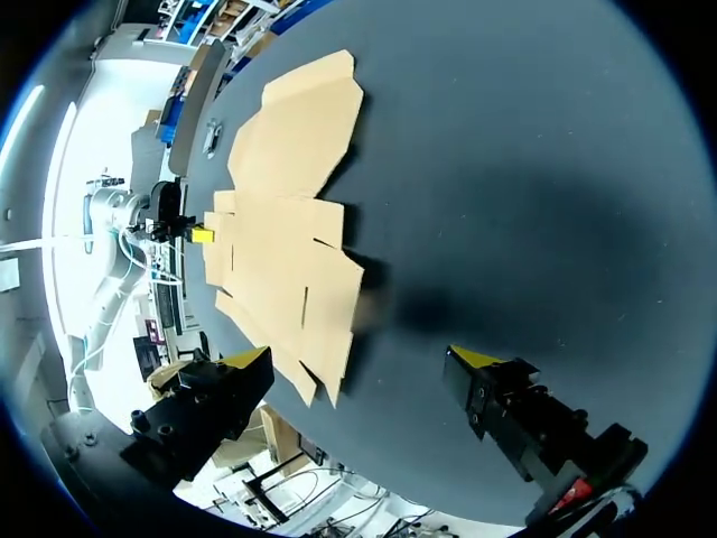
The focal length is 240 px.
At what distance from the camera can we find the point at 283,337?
258mm

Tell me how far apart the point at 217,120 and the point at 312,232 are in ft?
1.778

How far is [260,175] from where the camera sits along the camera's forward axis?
0.275m

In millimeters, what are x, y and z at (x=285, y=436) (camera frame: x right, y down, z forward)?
(-441, 971, 1070)

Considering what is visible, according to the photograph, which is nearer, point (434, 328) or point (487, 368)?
point (487, 368)

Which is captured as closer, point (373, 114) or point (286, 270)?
point (373, 114)

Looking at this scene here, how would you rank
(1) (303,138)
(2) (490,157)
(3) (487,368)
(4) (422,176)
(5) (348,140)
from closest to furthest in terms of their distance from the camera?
(3) (487,368)
(2) (490,157)
(4) (422,176)
(5) (348,140)
(1) (303,138)

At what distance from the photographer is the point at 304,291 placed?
22.7 centimetres

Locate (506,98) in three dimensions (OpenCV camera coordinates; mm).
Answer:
(102, -119, 108)

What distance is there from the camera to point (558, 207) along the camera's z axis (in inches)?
3.98

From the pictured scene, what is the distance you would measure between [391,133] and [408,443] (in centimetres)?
26.9

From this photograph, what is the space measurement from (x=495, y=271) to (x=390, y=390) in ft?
0.418

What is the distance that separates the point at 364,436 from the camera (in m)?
0.201

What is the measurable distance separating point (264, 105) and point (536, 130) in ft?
1.156

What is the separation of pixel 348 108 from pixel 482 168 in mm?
137

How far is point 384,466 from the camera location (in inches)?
7.41

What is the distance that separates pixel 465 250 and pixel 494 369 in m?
0.087

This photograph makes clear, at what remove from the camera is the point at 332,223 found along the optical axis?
198 mm

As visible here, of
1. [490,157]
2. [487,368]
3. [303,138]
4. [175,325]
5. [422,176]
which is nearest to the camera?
[487,368]

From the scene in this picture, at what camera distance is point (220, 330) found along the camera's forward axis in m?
0.419

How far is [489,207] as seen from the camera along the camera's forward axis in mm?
129

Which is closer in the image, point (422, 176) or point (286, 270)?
point (422, 176)

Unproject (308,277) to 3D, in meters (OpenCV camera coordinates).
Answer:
(-0.050, 0.008, 0.222)
